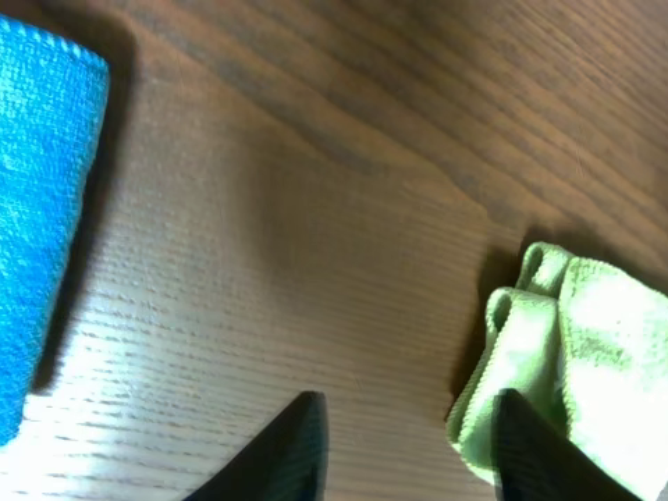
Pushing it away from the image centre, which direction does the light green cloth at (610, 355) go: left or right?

right

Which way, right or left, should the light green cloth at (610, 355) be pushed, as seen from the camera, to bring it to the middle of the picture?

left

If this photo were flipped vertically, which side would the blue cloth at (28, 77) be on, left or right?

left

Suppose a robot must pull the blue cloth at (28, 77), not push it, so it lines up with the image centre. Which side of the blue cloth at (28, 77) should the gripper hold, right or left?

right

